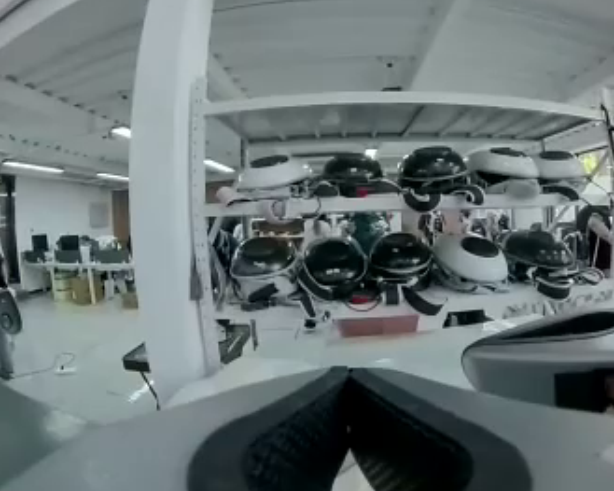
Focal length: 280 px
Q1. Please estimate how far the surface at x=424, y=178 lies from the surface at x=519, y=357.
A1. approx. 1069mm

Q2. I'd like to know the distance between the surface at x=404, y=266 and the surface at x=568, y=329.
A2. approx. 1084mm

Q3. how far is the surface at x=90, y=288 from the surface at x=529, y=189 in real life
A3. approx. 6018mm

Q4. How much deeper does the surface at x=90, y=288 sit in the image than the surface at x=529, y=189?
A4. approx. 3596mm

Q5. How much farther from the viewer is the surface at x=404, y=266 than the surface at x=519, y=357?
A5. approx. 1048mm

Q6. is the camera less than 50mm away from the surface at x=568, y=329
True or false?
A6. false

